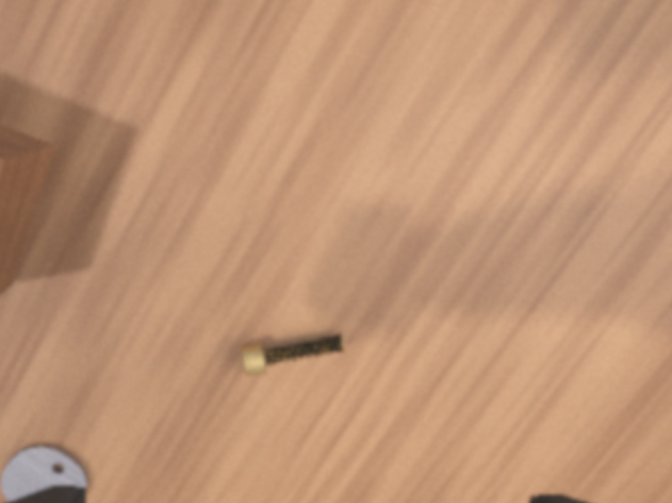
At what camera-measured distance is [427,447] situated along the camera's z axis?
0.200 metres

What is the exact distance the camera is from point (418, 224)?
0.595 feet

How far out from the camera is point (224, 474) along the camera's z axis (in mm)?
191

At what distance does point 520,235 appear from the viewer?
0.187 meters

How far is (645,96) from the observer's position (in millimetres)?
183

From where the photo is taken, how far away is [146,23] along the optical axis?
157mm

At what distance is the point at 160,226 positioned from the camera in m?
0.170

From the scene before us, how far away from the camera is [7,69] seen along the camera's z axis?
0.154m

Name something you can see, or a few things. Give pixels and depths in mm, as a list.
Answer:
- key (42, 469): 178 mm
- bolt (288, 353): 178 mm
